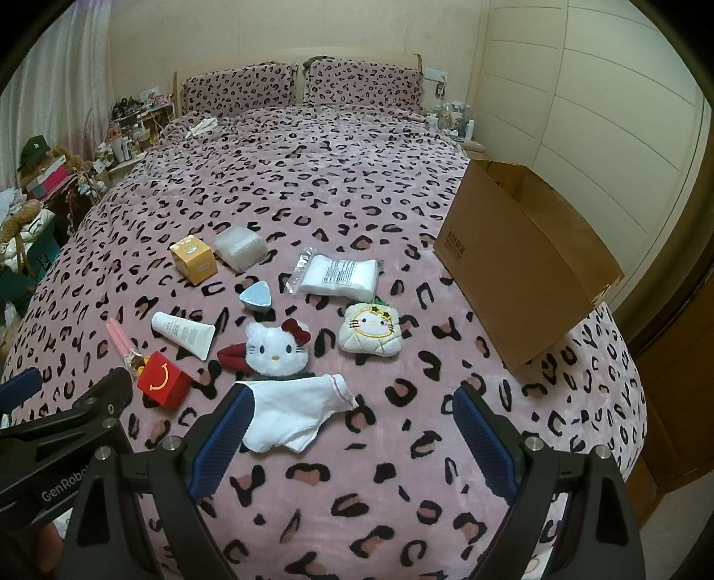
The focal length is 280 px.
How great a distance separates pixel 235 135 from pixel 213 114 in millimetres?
679

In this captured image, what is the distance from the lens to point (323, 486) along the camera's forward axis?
0.751 feet

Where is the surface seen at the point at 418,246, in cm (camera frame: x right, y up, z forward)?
(11.0, 10.0, 42.9)

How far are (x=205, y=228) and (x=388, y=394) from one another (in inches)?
17.47

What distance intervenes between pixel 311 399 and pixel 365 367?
8.8 centimetres

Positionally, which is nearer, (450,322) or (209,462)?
(209,462)

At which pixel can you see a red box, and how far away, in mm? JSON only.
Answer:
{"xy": [163, 386], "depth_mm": 244}

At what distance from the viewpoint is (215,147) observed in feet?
2.69

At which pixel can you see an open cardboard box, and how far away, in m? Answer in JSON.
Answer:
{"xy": [527, 263], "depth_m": 0.250}

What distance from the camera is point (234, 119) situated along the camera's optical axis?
3.687 ft

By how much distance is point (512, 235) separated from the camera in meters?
0.26

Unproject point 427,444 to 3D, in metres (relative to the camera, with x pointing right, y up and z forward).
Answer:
(0.081, -0.144, 0.258)

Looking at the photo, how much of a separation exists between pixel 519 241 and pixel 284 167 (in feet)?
1.97

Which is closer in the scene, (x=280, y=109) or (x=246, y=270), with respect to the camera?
(x=246, y=270)

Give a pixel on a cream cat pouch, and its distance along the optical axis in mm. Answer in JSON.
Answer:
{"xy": [371, 336], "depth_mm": 308}

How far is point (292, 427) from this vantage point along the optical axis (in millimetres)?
242

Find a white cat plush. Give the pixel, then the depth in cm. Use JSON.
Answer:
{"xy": [277, 348], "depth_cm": 27.5}

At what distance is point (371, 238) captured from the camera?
1.444ft

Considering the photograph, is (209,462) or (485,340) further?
(485,340)

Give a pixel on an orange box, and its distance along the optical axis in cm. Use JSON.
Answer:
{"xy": [193, 259], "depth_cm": 34.4}

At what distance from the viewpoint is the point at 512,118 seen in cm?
110.5

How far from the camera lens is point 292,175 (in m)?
0.60

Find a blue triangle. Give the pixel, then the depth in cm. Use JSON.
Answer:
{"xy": [255, 296], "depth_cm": 33.9}
